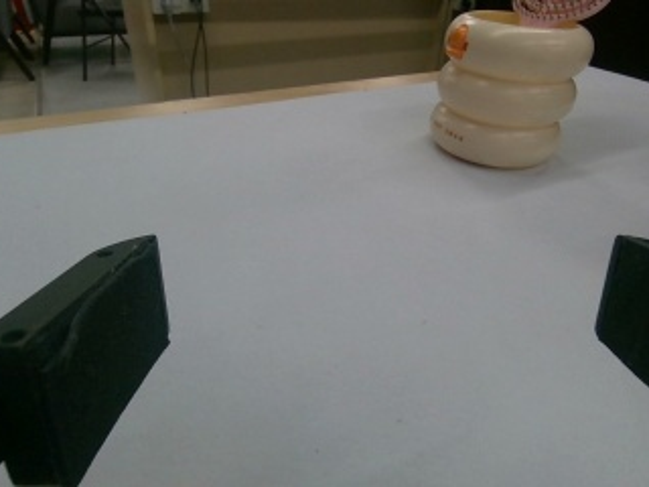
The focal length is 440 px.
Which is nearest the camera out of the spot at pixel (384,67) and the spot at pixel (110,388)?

spot at pixel (110,388)

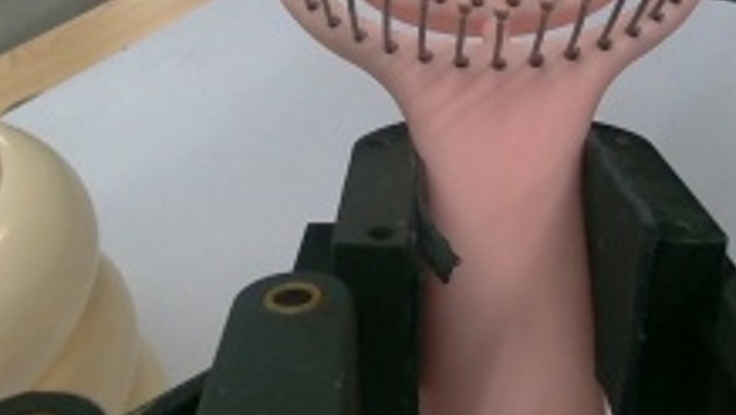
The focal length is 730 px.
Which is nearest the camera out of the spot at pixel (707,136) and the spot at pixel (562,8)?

spot at pixel (562,8)

